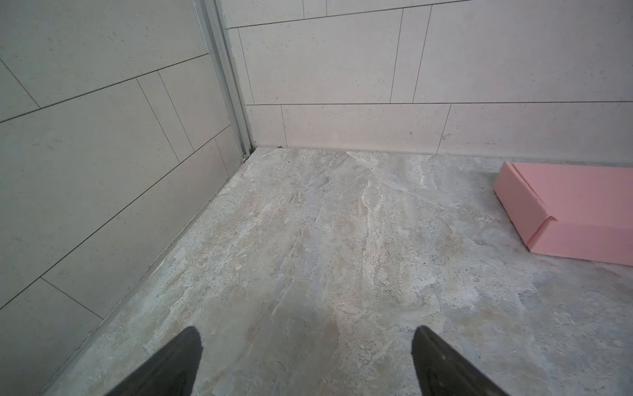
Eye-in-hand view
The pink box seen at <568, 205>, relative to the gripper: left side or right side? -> right
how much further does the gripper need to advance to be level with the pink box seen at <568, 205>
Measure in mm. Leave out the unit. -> 138
